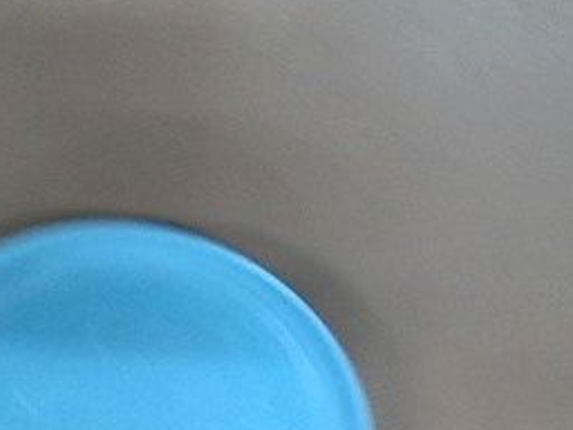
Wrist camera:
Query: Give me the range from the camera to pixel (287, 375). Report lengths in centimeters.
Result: It's about 34.7 cm away.
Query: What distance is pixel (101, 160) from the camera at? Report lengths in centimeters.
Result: That's 33.5 cm.
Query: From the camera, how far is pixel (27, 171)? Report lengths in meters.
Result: Close to 0.335 m.
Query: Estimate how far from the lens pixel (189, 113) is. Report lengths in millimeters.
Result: Maybe 331 mm.
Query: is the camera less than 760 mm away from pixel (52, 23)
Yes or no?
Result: yes
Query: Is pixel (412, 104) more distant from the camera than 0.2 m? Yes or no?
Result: yes
